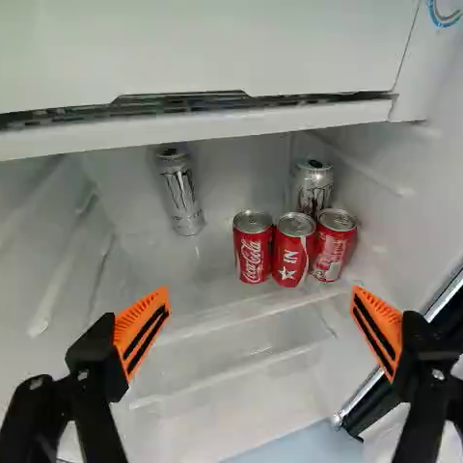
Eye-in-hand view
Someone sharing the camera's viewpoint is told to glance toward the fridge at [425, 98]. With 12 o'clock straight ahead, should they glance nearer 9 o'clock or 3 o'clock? 3 o'clock
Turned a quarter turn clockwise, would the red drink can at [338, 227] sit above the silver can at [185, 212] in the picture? no
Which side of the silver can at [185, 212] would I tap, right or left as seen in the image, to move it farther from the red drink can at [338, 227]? right
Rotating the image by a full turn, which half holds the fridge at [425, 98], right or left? right
